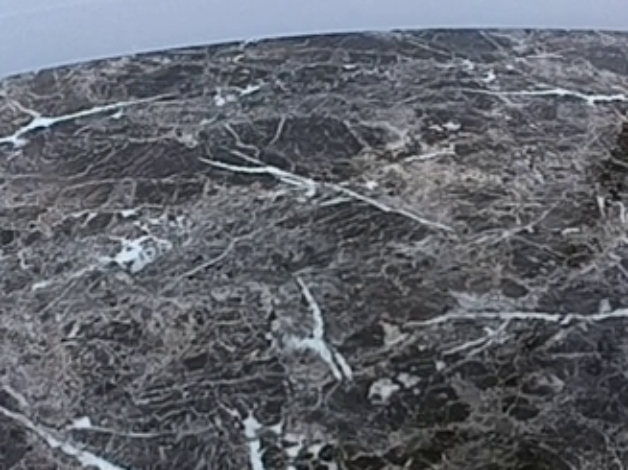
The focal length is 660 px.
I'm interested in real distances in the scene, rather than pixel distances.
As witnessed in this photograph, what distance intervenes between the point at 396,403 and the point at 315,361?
0.045 meters

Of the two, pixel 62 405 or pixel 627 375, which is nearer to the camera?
pixel 62 405

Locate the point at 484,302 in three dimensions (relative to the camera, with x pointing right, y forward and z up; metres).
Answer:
(0.096, 0.362, -0.037)

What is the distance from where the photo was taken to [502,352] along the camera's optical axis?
33.6 cm

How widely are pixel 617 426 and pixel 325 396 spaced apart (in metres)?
0.152

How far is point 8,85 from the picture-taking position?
1.619ft

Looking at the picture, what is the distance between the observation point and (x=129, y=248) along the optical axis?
368mm

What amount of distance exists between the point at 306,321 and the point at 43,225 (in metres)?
0.171

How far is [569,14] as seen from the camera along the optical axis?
2.395 ft

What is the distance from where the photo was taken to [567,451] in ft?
0.953

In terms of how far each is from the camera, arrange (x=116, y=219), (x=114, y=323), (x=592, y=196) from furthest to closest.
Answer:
(x=592, y=196) > (x=116, y=219) > (x=114, y=323)

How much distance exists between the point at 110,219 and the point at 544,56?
0.464 metres

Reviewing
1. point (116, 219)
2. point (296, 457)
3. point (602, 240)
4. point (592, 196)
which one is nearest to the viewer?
point (296, 457)

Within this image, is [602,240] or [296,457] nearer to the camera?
[296,457]

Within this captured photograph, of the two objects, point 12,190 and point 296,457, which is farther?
point 12,190

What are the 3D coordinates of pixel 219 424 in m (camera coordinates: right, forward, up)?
(-0.044, 0.290, -0.085)

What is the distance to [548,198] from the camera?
44.3 centimetres

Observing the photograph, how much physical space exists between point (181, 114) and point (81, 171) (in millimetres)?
92

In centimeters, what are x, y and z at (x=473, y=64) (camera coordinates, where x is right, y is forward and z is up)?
(14.5, 58.9, 16.1)

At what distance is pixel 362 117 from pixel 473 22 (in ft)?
0.931

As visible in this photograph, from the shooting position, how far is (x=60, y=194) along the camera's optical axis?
1.306ft

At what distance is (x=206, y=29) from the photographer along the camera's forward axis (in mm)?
584

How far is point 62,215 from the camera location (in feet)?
1.261
